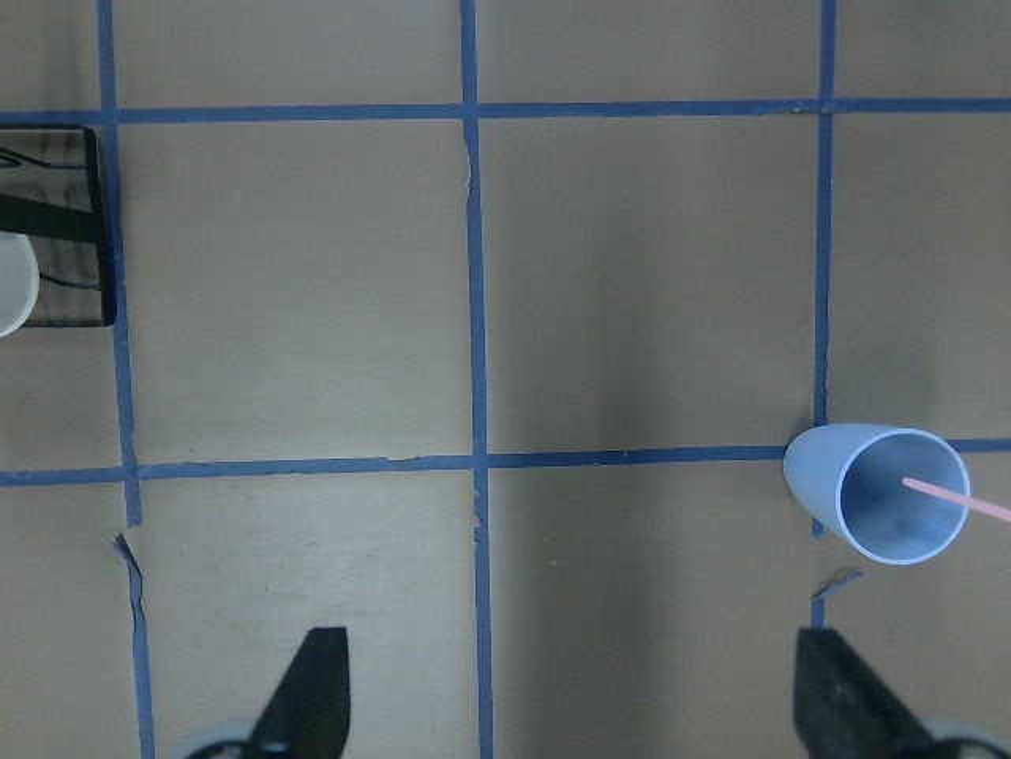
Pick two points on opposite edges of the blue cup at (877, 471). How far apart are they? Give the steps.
Physical size ≈ 8.1 cm
Edges: (866, 556), (883, 426)
Apparent size = √((883 − 866)² + (556 − 426)²) = 131 px
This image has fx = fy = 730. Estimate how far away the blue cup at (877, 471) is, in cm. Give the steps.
Depth = focal length × physical size / apparent size = 730 × 8.1 / 131 = 45.1 cm
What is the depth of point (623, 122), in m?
0.50
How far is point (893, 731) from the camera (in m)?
0.11
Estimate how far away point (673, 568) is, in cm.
52.5
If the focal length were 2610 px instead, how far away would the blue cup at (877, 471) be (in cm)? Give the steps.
Depth = focal length × physical size / apparent size = 2610 × 8.1 / 131 = 161.4 cm
